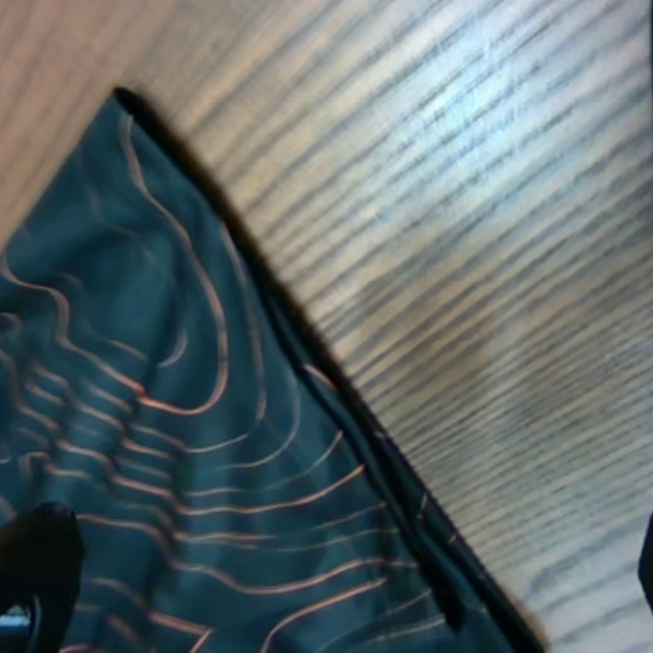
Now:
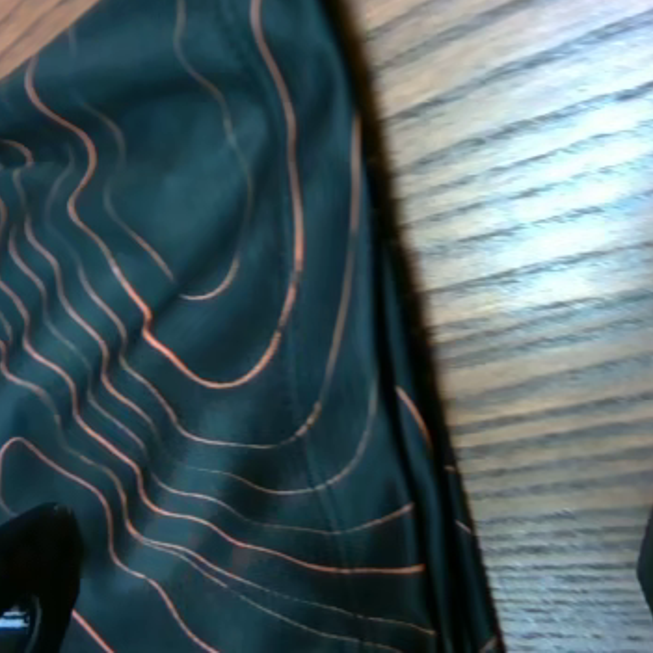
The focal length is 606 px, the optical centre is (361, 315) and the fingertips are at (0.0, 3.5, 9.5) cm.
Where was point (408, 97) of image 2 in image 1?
[247, 197]
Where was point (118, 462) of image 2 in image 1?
[154, 496]
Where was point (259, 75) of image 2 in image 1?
[156, 215]
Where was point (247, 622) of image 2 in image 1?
[279, 563]
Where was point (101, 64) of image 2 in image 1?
[52, 241]
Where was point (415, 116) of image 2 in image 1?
[256, 207]
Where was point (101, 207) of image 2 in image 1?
[83, 332]
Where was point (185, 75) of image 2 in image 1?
[109, 230]
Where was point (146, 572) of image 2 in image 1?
[202, 563]
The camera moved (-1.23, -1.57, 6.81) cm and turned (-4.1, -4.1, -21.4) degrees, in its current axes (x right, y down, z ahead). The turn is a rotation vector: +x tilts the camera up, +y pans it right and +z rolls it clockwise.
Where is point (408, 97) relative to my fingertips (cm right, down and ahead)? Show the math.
Same point in image 1: (247, 197)
Lens distortion: small
With the camera's turn undone = (247, 197) rotated by (4.1, 4.1, 21.4) degrees = (348, 127)
Shift in x = 348 - 408 = -60 px
Pixels from centre = 348 - 361 = -13 px
Depth = (focal length * move right - pixels from centre * move ahead) / shift = (606 * (-1.23) - (-13) * 6.81) / (-60) = (-745.38 - (-88.53)) / (-60) = -656.85 / (-60) = 10.9 cm
Right of the camera = (x - centre x) * depth / focal length = (408 - 361) * 10.9 / 606 = 0.8 cm
Down from the camera = (y - centre y) * depth / focal length = (97 - 315) * 10.9 / 606 = -3.9 cm
From the fingertips = (right, down, depth) - fingertips = (0.8, -3.9, 10.9) - (0.0, 3.5, 9.5) = (0.8, -7.4, 1.4) cm
Is that point where the fingertips would close? no
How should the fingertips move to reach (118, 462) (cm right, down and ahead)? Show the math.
Same point in image 1: (154, 496)
Lens distortion: small
With the camera's turn undone = (154, 496) rotated by (4.1, 4.1, 21.4) degrees = (161, 371)
Shift in y = 371 - 462 = -91 px
Pixels from centre = 371 - 315 = 56 px
Depth = (focal length * move down - pixels from centre * move ahead) / shift = (606 * (-1.57) - 56 * 6.81) / (-91) = (-951.42 - 381.36) / (-91) = -1332.78 / (-91) = 14.6 cm
Right of the camera = (x - centre x) * depth / focal length = (118 - 361) * 14.6 / 606 = -5.9 cm
Down from the camera = (y - centre y) * depth / focal length = (462 - 315) * 14.6 / 606 = 3.5 cm
From the fingertips = (right, down, depth) - fingertips = (-5.9, 3.5, 14.6) - (0.0, 3.5, 9.5) = (-5.9, 0.0, 5.1) cm
Is that point where the fingertips would close? no
